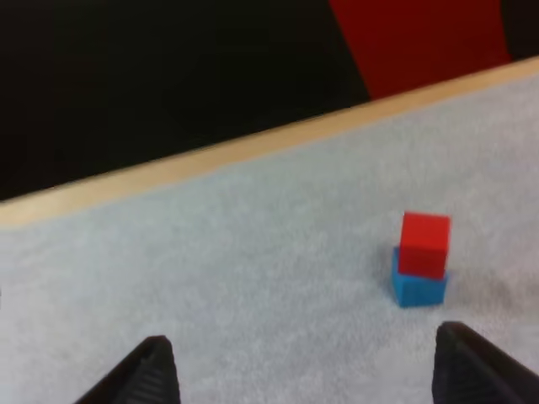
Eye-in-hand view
Question: Using clock directions with 12 straight ahead, is the blue cube at (414, 290) nearer 3 o'clock or 9 o'clock for someone in front of the camera facing it?
Answer: 9 o'clock

Question: From which side should air be blown at the red cube at (425, 231) to move it toward the photo's middle, left or right?
Answer: right

